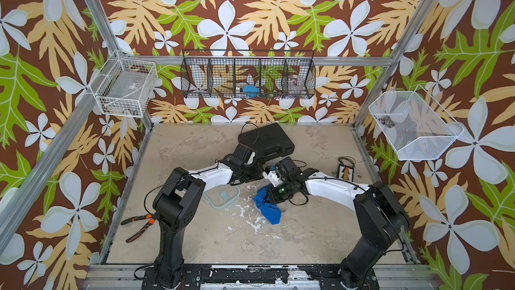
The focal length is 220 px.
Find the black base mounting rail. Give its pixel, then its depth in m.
(327, 279), 0.754 m
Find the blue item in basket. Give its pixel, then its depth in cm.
(251, 91), 95.6 cm
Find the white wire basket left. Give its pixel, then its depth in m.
(127, 87), 0.870 m
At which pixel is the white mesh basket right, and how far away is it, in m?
(422, 130), 0.807 m
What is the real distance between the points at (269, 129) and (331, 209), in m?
0.480
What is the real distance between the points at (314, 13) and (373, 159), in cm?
76.9
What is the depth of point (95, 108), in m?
0.805
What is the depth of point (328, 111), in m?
1.199
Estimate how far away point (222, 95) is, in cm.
111.2
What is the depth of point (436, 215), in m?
0.743
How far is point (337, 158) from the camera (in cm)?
108.3
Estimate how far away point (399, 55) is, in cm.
91.6
